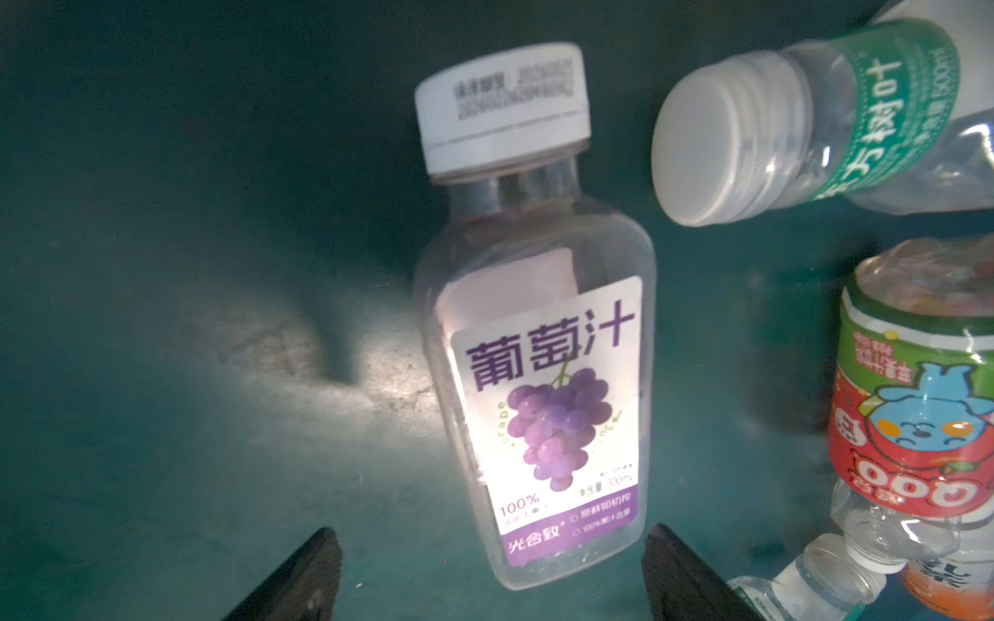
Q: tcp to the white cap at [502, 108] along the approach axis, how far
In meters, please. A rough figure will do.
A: Something like 0.02 metres.
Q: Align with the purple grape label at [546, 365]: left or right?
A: From what I can see, right.
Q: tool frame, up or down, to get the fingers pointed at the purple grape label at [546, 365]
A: Go up.
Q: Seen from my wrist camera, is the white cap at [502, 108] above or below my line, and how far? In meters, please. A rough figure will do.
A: 0.09 metres up relative to the gripper axis.
